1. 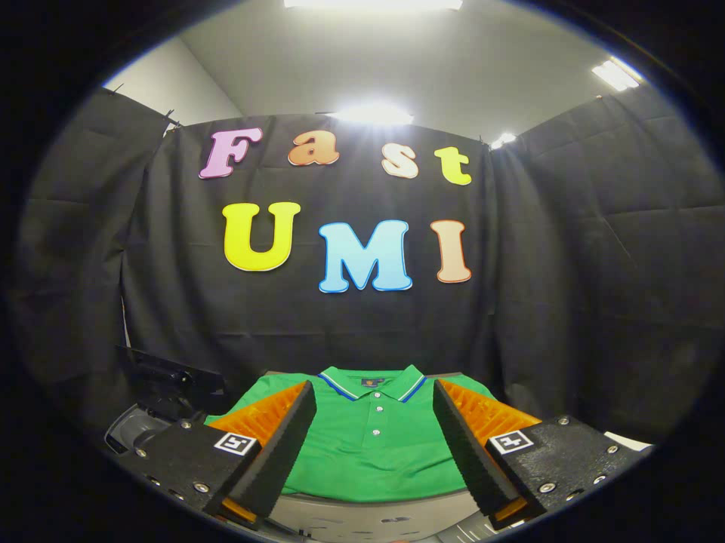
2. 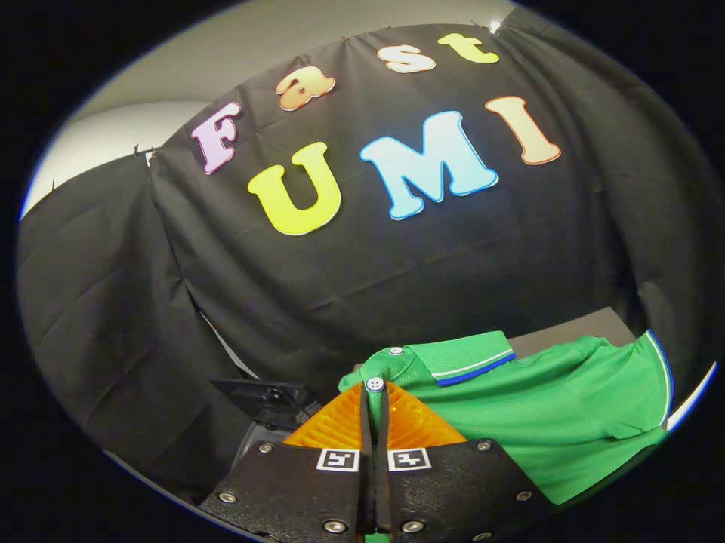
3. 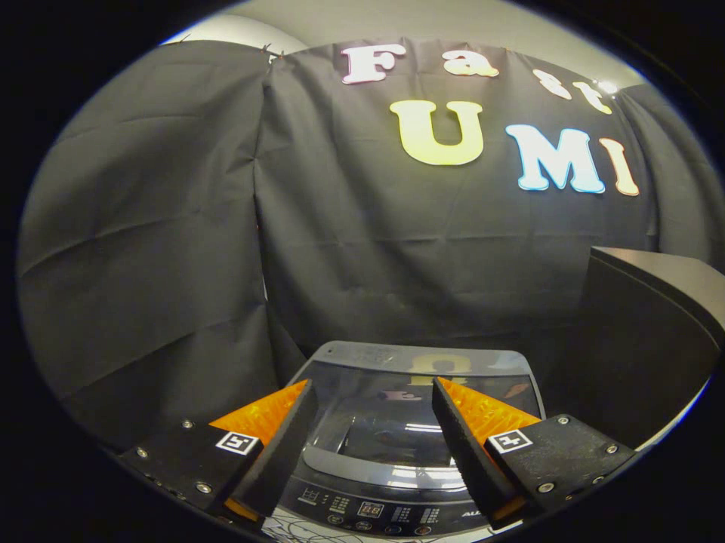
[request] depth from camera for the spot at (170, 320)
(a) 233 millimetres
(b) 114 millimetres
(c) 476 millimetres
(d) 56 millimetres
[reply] c
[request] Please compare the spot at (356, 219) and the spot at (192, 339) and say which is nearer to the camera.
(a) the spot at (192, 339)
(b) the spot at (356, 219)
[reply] a
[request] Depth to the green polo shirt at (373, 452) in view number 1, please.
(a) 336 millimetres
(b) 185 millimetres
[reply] b
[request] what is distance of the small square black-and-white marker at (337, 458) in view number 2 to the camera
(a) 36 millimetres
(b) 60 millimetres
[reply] b
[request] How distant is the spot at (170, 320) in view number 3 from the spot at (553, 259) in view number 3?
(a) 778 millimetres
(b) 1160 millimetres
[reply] b
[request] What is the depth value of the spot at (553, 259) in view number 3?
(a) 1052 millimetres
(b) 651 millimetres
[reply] b
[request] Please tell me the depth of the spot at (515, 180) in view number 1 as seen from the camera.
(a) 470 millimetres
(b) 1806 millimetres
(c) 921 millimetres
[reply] c
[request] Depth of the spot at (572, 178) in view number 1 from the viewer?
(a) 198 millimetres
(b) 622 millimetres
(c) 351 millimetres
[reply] b
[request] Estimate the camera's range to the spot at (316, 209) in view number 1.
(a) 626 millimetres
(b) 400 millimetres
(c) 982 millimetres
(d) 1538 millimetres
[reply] c
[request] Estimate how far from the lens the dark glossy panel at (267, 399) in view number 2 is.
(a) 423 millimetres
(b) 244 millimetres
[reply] a
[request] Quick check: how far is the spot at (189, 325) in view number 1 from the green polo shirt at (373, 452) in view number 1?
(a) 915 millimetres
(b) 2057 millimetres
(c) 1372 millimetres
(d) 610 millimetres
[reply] a
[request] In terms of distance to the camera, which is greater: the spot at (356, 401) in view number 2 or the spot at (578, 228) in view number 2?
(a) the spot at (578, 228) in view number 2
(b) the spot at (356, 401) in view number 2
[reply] a
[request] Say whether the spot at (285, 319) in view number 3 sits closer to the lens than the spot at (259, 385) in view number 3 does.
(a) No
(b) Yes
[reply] a
